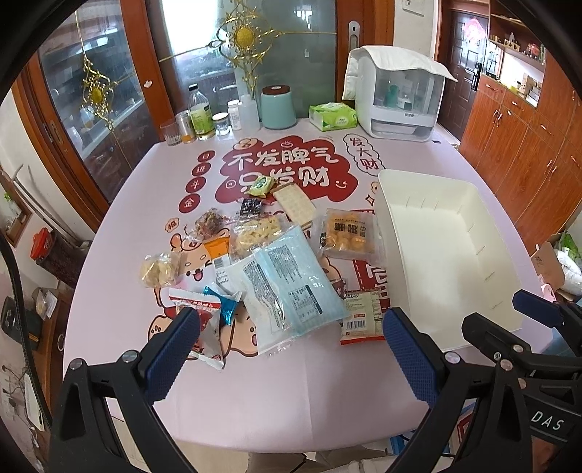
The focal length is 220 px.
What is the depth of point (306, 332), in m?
0.254
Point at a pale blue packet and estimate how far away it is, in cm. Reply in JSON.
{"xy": [287, 287], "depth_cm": 27.4}
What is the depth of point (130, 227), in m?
0.425
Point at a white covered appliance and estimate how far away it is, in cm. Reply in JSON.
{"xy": [398, 98], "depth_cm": 45.9}
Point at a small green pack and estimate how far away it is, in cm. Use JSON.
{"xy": [261, 184], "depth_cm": 44.3}
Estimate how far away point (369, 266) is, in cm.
34.0
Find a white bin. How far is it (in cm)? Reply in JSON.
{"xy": [447, 254], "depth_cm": 33.4}
